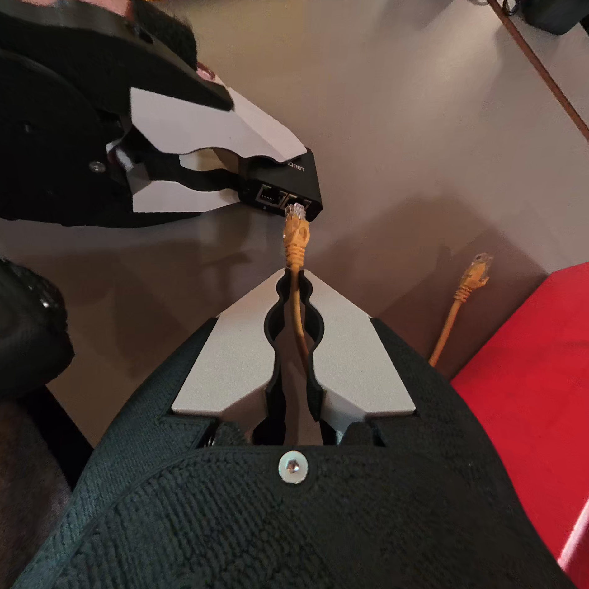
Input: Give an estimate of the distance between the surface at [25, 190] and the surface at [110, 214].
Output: Approximately 3.4 cm.
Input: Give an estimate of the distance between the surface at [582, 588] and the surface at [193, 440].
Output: Approximately 33.0 cm.
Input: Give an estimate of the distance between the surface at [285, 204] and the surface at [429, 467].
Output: Approximately 14.4 cm.
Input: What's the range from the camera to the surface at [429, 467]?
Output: Approximately 5.1 cm.
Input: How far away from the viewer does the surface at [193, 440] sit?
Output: That's 5.8 cm.
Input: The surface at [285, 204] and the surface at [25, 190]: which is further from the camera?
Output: The surface at [285, 204] sits farther back.
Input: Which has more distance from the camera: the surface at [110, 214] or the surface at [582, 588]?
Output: The surface at [582, 588] sits farther back.
